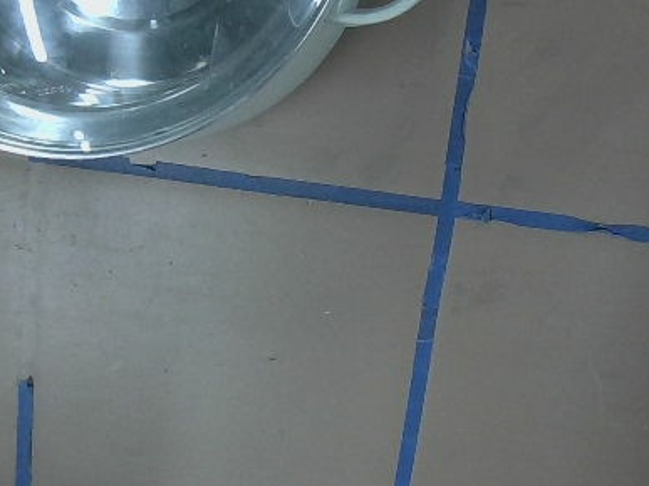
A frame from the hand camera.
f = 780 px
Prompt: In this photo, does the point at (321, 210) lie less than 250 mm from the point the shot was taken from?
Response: No.

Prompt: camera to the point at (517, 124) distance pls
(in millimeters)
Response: 446 mm or so.

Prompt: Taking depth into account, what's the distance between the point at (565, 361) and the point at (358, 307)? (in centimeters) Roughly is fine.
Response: About 13 cm, straight-line.

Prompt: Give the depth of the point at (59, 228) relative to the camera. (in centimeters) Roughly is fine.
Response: I'd say 48 cm.

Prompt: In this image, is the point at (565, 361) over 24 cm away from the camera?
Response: Yes.

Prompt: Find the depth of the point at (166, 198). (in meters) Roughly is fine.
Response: 0.47 m from the camera.

